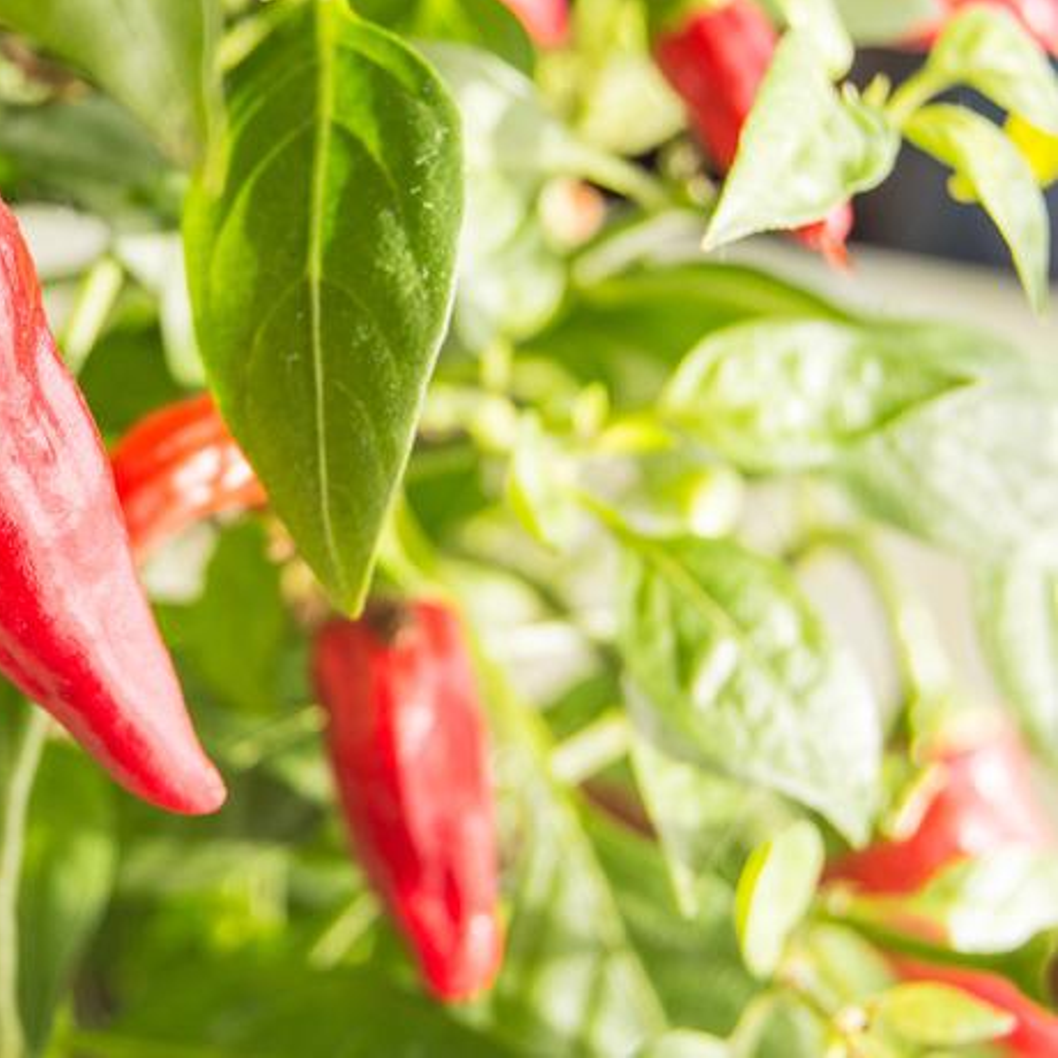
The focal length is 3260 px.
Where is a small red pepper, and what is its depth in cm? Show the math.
Position in the image: (415, 785)
Endpoints: (378, 615), (465, 997)
Size in pixels = sqrt((465 - 378)^2 + (997 - 615)^2) = 392 px
Physical size: about 5.0 cm
Depth = focal length * physical size / size in pixels = 3260 * 5.0 / 392 = 41.6 cm
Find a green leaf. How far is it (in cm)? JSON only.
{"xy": [327, 274], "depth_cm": 30.4}
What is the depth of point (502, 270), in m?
0.406
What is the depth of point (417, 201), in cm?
30.3
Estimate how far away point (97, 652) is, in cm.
30.1
